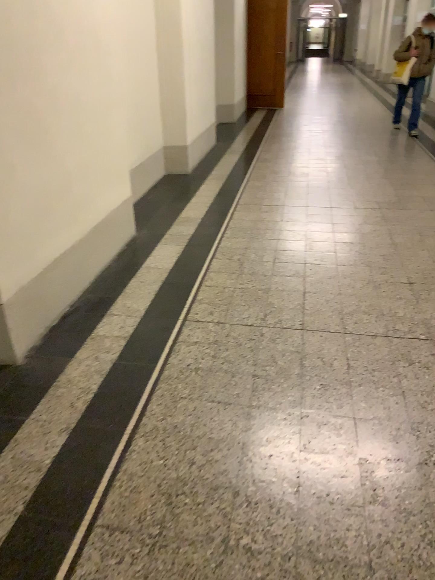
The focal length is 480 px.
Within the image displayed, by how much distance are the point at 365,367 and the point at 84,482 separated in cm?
126

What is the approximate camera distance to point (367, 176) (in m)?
4.97

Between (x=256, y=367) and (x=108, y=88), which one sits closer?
(x=256, y=367)

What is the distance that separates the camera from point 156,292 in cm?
279

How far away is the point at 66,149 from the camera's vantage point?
251 centimetres

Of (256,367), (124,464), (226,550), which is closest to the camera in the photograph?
(226,550)

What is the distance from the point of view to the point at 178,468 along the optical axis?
163 centimetres

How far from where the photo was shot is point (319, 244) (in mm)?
3416

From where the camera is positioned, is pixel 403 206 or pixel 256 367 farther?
pixel 403 206

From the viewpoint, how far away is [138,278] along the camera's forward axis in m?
2.95

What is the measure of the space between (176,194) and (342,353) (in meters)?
2.82

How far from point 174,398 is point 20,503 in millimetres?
670

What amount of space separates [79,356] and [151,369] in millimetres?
375

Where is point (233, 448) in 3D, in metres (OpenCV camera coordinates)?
(0.06, 0.59, 1.71)

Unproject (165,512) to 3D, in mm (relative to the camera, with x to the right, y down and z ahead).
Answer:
(-158, 704, 1483)

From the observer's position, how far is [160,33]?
459cm

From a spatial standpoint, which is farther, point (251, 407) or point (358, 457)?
point (251, 407)

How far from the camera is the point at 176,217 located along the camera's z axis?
400 cm

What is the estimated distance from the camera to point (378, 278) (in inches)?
115

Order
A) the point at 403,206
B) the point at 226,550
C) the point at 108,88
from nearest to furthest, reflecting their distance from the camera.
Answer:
the point at 226,550 → the point at 108,88 → the point at 403,206

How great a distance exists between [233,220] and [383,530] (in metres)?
2.79

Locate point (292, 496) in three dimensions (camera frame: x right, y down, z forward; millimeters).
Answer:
(241, 676, 1530)

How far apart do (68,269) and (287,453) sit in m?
1.59
